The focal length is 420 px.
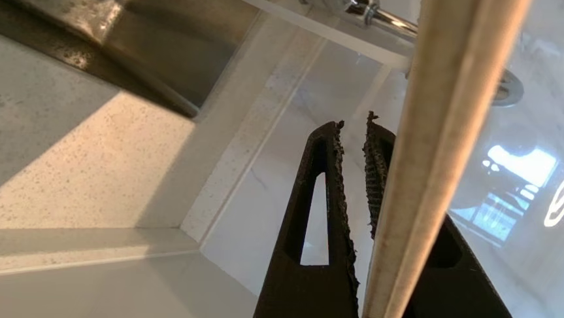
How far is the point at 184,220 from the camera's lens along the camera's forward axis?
63.4cm

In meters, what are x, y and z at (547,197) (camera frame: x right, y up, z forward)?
(0.348, -0.050, 0.524)

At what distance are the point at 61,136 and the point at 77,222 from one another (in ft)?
0.388

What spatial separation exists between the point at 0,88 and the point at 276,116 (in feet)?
1.275

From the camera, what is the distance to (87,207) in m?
0.465

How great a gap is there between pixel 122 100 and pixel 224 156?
0.691ft

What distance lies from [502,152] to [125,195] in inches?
18.97

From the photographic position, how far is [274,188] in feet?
2.133

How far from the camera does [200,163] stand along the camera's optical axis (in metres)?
0.581

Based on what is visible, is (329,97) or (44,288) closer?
(44,288)

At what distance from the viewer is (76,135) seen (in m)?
0.400

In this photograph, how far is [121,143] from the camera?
451 millimetres

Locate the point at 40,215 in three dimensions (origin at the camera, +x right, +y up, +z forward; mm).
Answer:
(-229, -54, 420)

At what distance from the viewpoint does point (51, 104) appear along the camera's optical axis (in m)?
0.363

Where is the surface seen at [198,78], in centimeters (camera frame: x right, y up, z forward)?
(-11.2, 10.9, 57.9)

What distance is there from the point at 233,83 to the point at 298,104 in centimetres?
12.4

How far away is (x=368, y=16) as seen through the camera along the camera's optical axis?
1.905ft

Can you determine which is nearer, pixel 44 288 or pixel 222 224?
pixel 44 288

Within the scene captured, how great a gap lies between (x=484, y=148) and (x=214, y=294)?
16.35 inches

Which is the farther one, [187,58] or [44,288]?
[187,58]

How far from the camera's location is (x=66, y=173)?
0.415m
